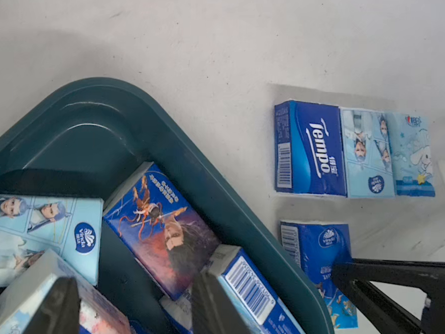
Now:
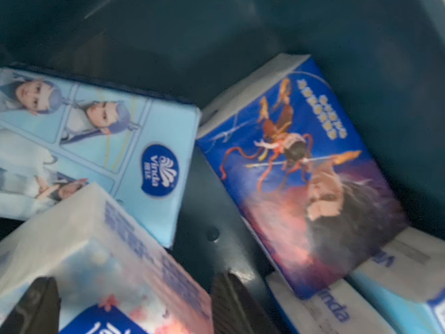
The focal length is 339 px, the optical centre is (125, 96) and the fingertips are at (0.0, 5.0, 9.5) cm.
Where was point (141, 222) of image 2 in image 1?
[77, 270]
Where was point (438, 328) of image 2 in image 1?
[229, 287]
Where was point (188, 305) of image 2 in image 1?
[109, 314]
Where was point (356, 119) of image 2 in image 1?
[182, 190]
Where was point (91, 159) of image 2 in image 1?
[45, 238]
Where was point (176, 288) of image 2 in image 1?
[102, 305]
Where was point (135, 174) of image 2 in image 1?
[72, 241]
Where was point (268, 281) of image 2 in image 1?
[160, 300]
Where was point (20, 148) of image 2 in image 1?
[4, 239]
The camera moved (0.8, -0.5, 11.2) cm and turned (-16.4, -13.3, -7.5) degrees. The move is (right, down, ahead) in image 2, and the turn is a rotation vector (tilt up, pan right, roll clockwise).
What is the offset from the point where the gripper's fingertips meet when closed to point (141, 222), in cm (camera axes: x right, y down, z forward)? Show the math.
Match in image 1: (77, 270)
Lens distortion: small, but non-square pixels can throw off triangulation
Depth by eye ≈ 12.0 cm
Right of the camera ≈ 0.6 cm
Down from the camera ≈ 4.2 cm
Offset = (right, down, depth) − fingertips = (0.6, 4.2, 12.0) − (0.0, 5.0, 9.5) = (0.6, -0.8, 2.5) cm
Between the fingers? no
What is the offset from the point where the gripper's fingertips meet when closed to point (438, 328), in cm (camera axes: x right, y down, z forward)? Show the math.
Match in image 1: (229, 287)
Lens distortion: small
Without the rotation = (229, 287) rotated by (16.4, 13.3, 7.5) degrees = (285, 201)
Shift in x = 285 − 438 = -153 px
Pixels from centre = 285 − 125 = 160 px
Depth = (focal length × move right − pixels from centre × move ahead) / shift = (339 × 0.8 − 160 × 11.2) / (-153) = (271.2 − 1792) / (-153) = -1520.8 / (-153) = 9.9 cm
Right of the camera ≈ 9.2 cm
Down from the camera ≈ 6.4 cm
Offset = (right, down, depth) − fingertips = (9.2, 6.4, 9.9) − (0.0, 5.0, 9.5) = (9.2, 1.4, 0.4) cm
Between the fingers? no
